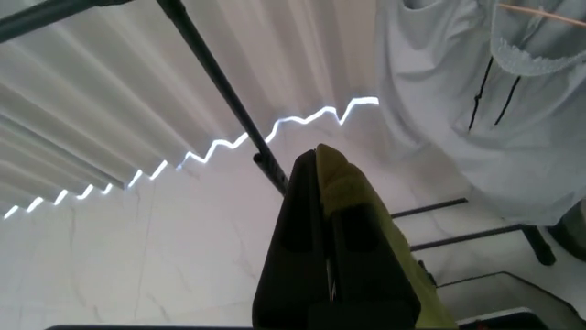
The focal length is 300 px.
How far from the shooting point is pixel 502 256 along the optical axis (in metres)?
1.037

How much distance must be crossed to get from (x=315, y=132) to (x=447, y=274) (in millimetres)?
858

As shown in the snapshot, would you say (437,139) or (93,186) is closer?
(437,139)

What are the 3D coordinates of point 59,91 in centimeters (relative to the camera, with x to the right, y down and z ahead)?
(-94.5, -30.5, 119.2)

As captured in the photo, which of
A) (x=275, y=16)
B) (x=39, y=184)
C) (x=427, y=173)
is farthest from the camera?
(x=39, y=184)

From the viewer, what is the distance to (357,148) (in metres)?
1.418

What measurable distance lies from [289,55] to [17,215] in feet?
6.634

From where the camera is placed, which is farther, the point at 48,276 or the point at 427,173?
the point at 48,276

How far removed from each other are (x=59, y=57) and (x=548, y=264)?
6.113 feet

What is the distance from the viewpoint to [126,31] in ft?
3.425

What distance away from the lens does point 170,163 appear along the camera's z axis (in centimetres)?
166.7

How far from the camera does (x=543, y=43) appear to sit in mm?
393

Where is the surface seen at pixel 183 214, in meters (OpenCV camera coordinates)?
(-0.554, 0.254, 1.529)

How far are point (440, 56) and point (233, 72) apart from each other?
95.5 cm

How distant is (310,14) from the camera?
1.091 metres

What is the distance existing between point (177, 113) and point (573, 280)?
1657 mm

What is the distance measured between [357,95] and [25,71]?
55.26 inches

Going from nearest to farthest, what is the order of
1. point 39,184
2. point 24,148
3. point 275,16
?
point 275,16, point 24,148, point 39,184

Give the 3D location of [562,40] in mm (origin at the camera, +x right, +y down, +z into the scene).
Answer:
(350, -161, 377)

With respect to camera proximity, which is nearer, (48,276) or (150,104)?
(150,104)

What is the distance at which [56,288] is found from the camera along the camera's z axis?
1546 mm

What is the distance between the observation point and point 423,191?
48.34 inches

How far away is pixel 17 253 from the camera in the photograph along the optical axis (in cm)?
173.7
